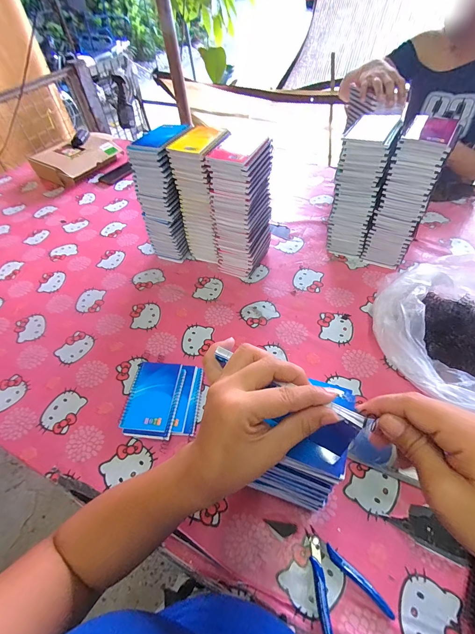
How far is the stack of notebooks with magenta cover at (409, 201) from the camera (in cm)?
68.1
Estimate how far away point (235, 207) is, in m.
0.656
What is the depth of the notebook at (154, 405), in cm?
55.0
